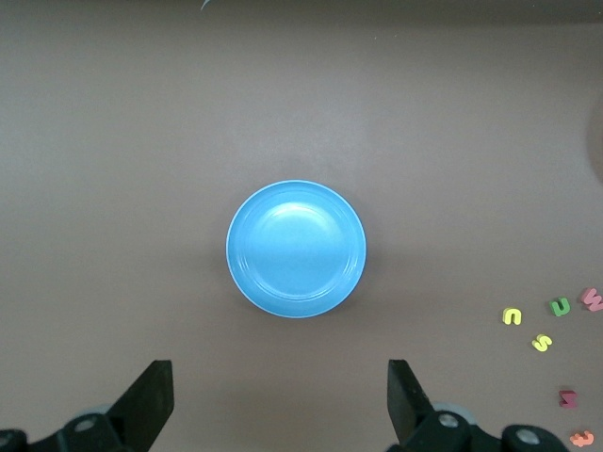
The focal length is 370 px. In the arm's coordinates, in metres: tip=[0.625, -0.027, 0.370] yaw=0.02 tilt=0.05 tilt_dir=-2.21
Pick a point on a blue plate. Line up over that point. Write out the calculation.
Blue plate: at (295, 248)
Where the gripper would land: (305, 240)
Error right in the picture ≈ -0.015 m
Error up in the picture ≈ -0.011 m
Picture right, in the arm's axes = (cos(yaw), sin(yaw)) = (cos(0.02), sin(0.02)) = (1.000, 0.020)
Picture up, in the arm's axes = (-sin(yaw), cos(yaw)) = (-0.020, 1.000)
Move = error right × picture right + error up × picture up = -0.015 × (1.000, 0.020) + (-0.011) × (-0.020, 1.000) = (-0.015, -0.011) m
Goal = tip + move = (0.625, -0.027) + (-0.015, -0.011) = (0.610, -0.038) m
Distance to move = √((-0.015)² + (-0.011)²) = 0.019 m
Lined up before the move (within 0.02 m)? 0.019 < 0.02, so yes
